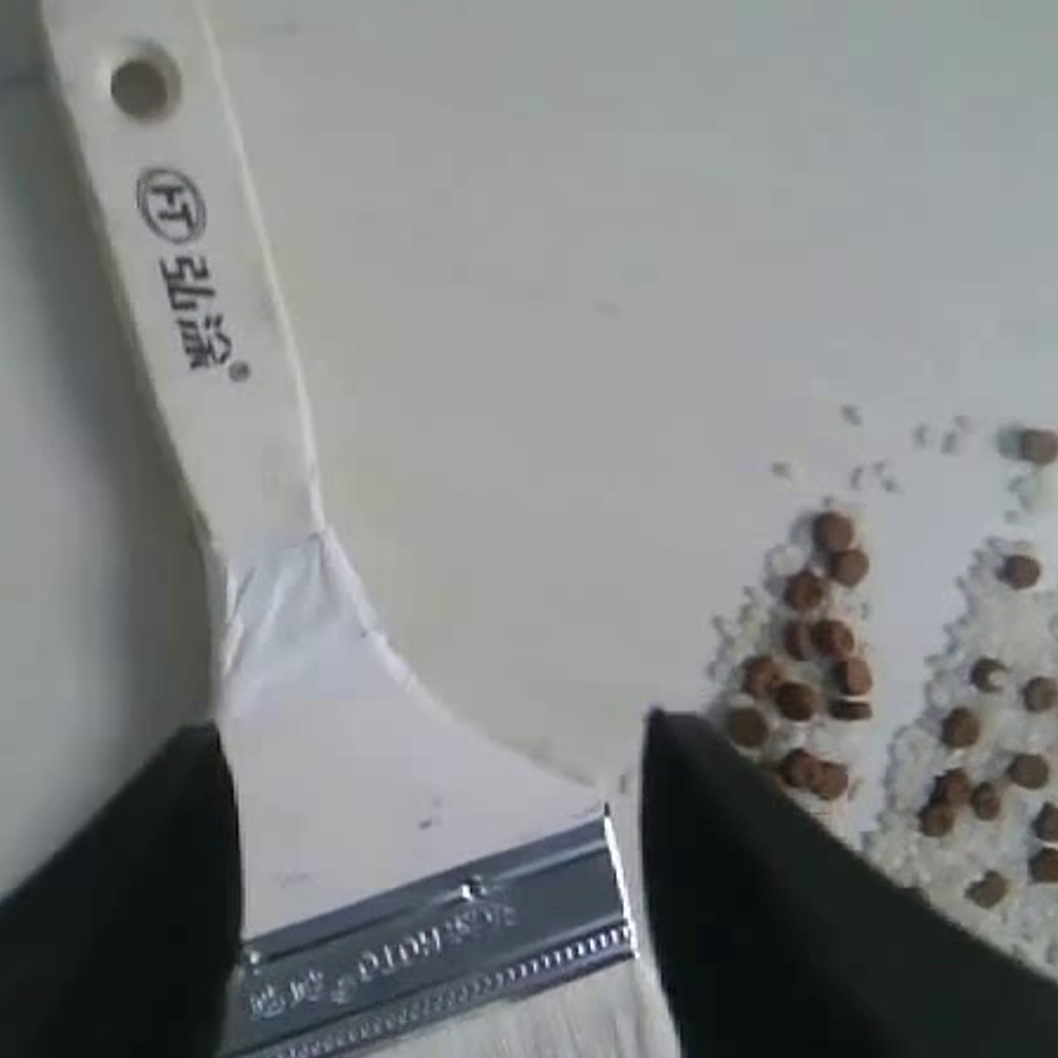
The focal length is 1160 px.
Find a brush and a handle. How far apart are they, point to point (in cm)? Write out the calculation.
Brush: pixel (435, 879), depth ~ 20.0 cm
Handle: pixel (135, 62), depth ~ 18.1 cm
Difference across the image ~ 14.1 cm
Depth difference = 20.0 - 18.1 = 1.9 cm
Distance = sqrt(difference across the image**2 + depth difference**2) = sqrt(14.1**2 + 1.9**2) = 14.2 cm
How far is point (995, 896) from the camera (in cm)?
23.6
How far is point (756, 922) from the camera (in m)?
0.09
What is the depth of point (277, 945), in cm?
19.3
